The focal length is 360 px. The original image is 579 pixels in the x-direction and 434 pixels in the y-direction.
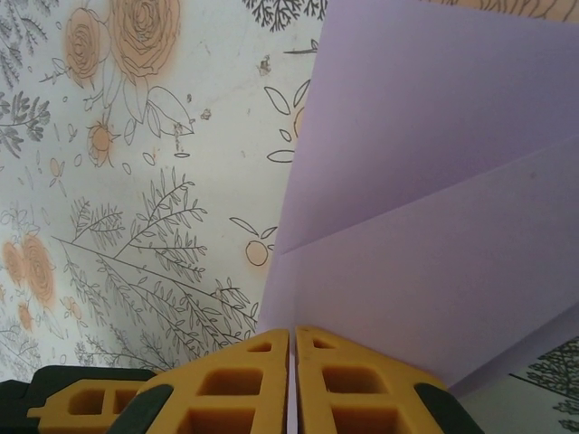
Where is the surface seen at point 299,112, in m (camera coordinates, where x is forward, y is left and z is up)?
(0.090, -0.002, 0.026)

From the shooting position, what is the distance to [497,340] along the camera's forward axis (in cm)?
6.3

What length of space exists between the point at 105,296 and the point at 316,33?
152 mm

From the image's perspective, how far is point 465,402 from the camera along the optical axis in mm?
79

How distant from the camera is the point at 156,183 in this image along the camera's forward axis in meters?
0.131

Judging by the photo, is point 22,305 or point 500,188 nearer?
point 500,188

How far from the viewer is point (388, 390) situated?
0.207 feet

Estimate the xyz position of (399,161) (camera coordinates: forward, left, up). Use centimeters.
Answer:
(6.7, -2.1, 1.0)

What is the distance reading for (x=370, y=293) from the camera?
73 mm

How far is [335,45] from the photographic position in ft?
0.243

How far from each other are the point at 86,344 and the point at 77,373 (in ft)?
0.264

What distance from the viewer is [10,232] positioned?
0.232 metres

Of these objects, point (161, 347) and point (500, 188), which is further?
point (161, 347)

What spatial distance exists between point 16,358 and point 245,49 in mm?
309

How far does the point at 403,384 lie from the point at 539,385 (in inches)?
1.19

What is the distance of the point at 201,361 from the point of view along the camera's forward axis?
0.073 metres

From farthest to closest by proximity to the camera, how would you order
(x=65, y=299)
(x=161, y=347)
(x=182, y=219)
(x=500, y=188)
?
(x=65, y=299), (x=161, y=347), (x=182, y=219), (x=500, y=188)

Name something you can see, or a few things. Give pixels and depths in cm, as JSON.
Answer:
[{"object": "paper", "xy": [434, 180], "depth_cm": 6.4}]
